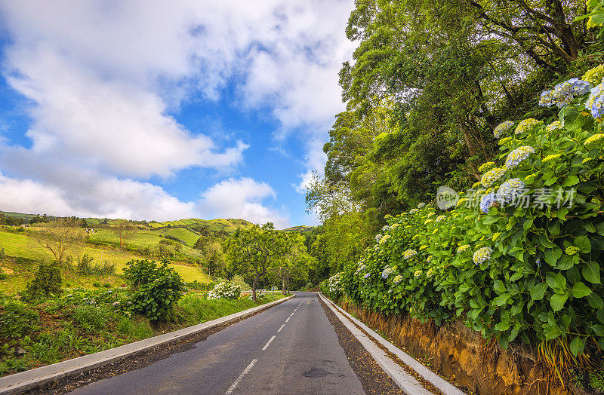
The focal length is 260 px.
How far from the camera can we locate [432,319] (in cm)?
549

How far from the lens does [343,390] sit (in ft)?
15.2

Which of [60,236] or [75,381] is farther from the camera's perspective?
[60,236]

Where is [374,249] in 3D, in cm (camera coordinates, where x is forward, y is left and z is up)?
(985, -274, -196)

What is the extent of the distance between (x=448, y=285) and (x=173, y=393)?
4862 millimetres

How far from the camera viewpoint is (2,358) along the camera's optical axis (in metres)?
4.86

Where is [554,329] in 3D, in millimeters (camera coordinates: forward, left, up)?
(2512, -2446, -1276)

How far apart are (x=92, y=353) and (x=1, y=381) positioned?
188 cm

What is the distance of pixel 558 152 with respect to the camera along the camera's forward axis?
2445 millimetres

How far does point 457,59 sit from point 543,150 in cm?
677

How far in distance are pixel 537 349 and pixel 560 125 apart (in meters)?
2.56

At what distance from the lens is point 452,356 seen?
15.3 feet

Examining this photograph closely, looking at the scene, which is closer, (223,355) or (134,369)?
(134,369)

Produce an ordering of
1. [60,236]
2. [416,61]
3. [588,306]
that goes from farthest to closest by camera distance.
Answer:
[60,236]
[416,61]
[588,306]

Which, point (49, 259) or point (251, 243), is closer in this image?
point (251, 243)

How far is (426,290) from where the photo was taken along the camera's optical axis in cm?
525

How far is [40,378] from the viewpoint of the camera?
457 cm

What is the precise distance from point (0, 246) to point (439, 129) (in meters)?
49.6

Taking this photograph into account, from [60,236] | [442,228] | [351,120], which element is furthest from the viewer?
[60,236]

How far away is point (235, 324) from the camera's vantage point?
13000 mm

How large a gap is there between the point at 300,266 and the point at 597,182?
42405 millimetres

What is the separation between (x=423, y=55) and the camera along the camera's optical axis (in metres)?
8.83

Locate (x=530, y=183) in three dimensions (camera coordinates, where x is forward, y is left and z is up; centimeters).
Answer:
(249, -219, 13)
